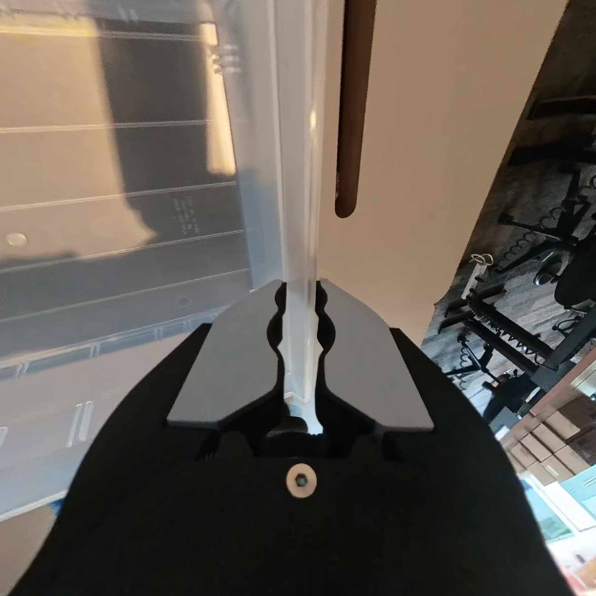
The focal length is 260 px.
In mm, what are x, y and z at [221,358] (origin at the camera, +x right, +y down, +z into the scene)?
(-24, 19, 80)

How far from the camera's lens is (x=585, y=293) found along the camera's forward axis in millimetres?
1389

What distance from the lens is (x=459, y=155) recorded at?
0.752 ft

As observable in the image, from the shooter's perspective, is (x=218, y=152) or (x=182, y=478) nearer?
(x=182, y=478)

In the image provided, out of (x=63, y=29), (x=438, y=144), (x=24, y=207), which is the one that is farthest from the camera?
(x=438, y=144)

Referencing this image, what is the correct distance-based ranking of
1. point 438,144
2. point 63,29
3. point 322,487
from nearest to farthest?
point 322,487, point 63,29, point 438,144

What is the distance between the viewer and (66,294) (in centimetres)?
17.7

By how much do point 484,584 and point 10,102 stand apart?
224 millimetres

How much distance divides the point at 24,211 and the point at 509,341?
3.267 m

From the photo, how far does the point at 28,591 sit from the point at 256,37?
0.677 feet

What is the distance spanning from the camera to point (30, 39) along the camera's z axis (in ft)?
0.371

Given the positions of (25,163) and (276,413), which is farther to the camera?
(25,163)

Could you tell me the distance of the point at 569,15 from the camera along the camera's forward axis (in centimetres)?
96.5

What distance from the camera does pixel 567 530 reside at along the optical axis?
424.2cm

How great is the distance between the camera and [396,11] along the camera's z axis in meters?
0.154

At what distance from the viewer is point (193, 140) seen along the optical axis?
153 millimetres

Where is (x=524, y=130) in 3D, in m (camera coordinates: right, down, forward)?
(1.046, -0.772, 1.201)

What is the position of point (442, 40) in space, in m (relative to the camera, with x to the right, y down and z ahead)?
(0.095, -0.169, 0.171)

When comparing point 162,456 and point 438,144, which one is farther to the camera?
point 438,144

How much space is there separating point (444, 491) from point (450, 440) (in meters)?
0.015

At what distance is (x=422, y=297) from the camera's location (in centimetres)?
33.9

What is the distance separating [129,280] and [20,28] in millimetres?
127
